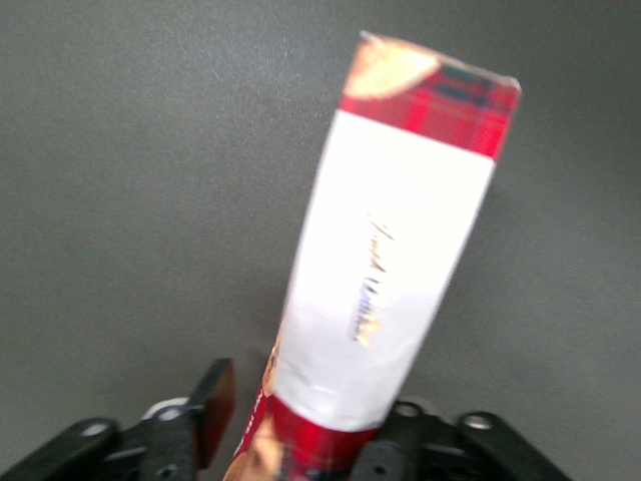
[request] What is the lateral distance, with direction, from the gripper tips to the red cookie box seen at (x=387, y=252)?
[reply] Right 27 millimeters.
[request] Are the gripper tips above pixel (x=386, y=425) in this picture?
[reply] Yes.
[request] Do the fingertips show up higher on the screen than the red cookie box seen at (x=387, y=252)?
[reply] No.
